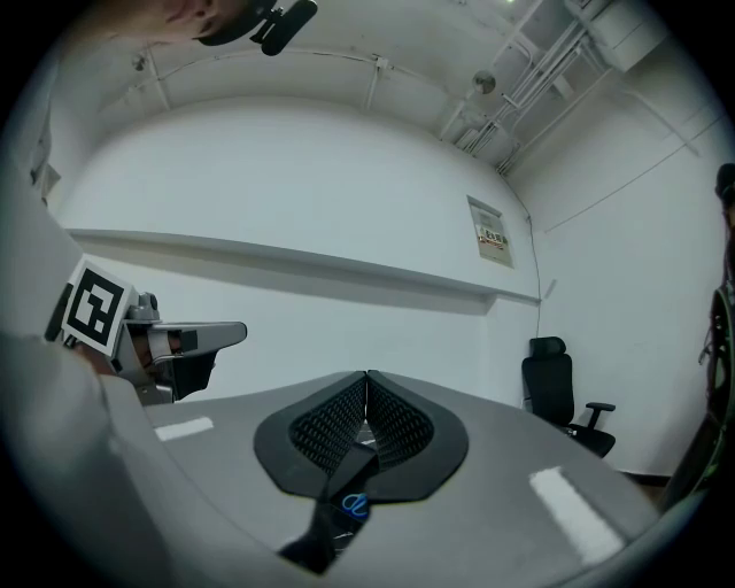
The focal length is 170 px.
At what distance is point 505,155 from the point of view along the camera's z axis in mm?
1301

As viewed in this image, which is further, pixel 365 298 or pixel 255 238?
pixel 365 298

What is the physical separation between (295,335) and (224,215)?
0.655 meters

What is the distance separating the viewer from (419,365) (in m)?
0.861

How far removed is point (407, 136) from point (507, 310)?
156.4cm

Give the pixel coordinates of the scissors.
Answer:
[353,505]

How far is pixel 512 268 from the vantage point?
1071 millimetres

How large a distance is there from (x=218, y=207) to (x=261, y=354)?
0.721 meters

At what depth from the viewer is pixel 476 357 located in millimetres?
967

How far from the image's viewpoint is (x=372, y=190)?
0.878 metres

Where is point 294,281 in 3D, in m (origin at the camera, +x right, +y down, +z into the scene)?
(-0.359, -0.030, 0.795)

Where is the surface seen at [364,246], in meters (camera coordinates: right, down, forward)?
(-0.021, -0.189, 0.769)

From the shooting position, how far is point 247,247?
0.675m

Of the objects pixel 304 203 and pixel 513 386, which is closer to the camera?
pixel 304 203

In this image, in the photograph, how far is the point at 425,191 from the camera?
0.993m

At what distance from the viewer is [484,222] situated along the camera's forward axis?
44.68 inches

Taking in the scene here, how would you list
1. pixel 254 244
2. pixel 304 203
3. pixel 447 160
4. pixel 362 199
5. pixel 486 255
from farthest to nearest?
1. pixel 447 160
2. pixel 486 255
3. pixel 362 199
4. pixel 304 203
5. pixel 254 244

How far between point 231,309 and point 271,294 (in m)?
0.207
